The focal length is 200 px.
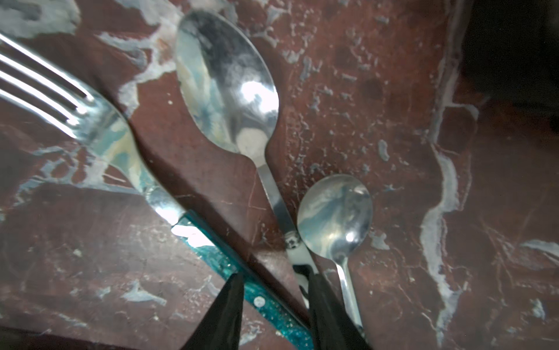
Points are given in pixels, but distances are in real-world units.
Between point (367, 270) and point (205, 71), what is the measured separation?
12.5cm

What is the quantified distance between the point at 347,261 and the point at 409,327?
0.195 feet

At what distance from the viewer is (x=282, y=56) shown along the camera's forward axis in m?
0.088

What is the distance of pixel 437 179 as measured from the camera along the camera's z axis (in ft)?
0.327

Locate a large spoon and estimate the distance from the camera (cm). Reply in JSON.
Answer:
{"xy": [226, 82], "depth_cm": 8.4}

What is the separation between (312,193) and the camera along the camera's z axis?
86 millimetres

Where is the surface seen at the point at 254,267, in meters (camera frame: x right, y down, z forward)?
(-0.011, 0.050, 0.111)

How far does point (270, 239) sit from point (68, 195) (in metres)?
0.109

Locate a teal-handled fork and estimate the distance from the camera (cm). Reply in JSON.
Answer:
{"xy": [115, 136], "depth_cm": 9.4}

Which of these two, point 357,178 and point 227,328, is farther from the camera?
point 357,178

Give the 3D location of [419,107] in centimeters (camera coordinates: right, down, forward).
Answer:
(6.8, -2.8, 9.2)

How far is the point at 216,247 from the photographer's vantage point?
9.8 cm

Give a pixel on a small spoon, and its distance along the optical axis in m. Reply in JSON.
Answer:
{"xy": [336, 217], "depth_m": 0.089}

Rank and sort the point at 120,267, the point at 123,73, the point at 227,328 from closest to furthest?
the point at 227,328, the point at 123,73, the point at 120,267

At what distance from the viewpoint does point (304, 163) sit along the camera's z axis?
98 mm

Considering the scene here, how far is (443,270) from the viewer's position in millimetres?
110

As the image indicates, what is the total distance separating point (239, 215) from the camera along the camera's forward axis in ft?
0.342

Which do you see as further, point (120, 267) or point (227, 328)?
point (120, 267)

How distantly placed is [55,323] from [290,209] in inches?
6.25

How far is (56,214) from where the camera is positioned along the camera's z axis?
0.105m
